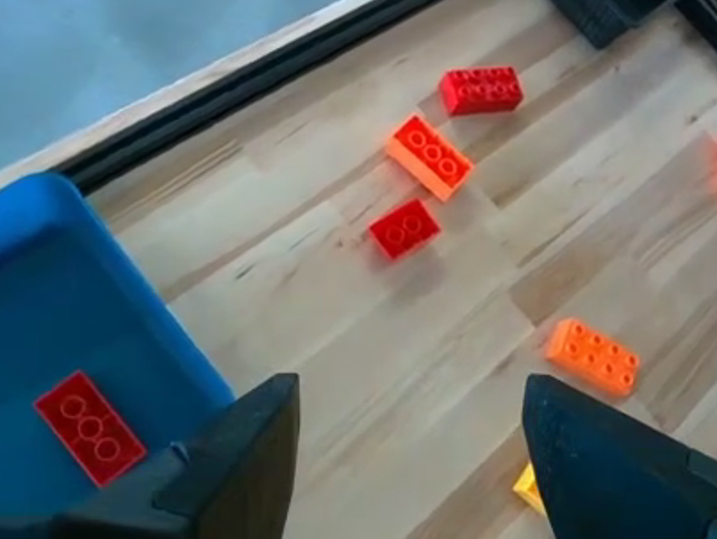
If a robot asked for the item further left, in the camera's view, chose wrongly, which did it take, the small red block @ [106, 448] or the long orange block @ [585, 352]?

The long orange block

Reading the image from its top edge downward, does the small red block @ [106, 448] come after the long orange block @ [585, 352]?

Yes

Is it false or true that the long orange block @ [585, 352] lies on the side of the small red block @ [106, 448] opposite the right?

False

